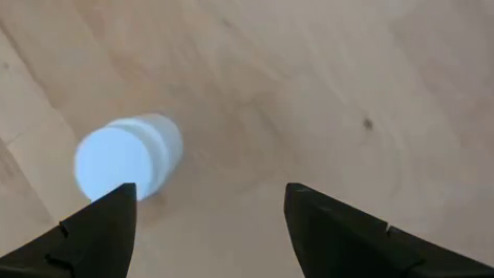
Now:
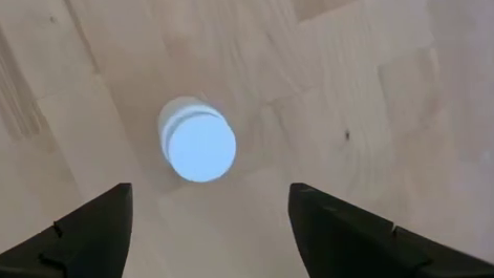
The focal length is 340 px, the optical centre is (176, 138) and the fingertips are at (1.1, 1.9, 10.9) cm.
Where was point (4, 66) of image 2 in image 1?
out of view
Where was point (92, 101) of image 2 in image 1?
[55, 137]
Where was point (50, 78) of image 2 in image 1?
[14, 121]
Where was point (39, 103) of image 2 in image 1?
[9, 148]
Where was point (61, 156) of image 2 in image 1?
[36, 198]
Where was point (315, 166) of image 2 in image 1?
[332, 171]
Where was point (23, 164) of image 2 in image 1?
[6, 210]
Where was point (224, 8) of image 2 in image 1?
[167, 8]
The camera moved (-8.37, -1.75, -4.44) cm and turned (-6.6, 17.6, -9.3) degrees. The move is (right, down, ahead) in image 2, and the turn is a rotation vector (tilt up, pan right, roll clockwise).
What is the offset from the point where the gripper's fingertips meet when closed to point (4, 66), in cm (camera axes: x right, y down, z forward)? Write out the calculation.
In image 1: out of view, so can't triangulate
Depth ≈ 22.0 cm
Right of the camera = (x - centre x) * depth / focal length = (4 - 176) * 22.0 / 340 = -11.1 cm
Down from the camera = (y - centre y) * depth / focal length = (66 - 138) * 22.0 / 340 = -4.7 cm
Offset = (right, down, depth) - fingertips = (-11.1, -4.7, 22.0) - (1.1, 1.9, 10.9) = (-12.2, -6.6, 11.1) cm
Between the fingers? no
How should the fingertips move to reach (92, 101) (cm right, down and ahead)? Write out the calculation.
In image 1: (55, 137)
Lens distortion: small
With the camera's turn undone = (55, 137) rotated by (6.6, -17.6, 9.3) degrees = (-78, 61)
Disparity in x = -78 - 92 = -170 px
Pixels from centre = -78 - 176 = -254 px
Depth = (focal length * move right - pixels from centre * move ahead) / disparity = (340 * (-8.37) - (-254) * (-4.44)) / (-170) = (-2845.8 - 1127.76) / (-170) = -3973.56 / (-170) = 23.4 cm
Right of the camera = (x - centre x) * depth / focal length = (92 - 176) * 23.4 / 340 = -5.8 cm
Down from the camera = (y - centre y) * depth / focal length = (101 - 138) * 23.4 / 340 = -2.5 cm
Offset = (right, down, depth) - fingertips = (-5.8, -2.5, 23.4) - (1.1, 1.9, 10.9) = (-6.9, -4.4, 12.5) cm
Between the fingers? no
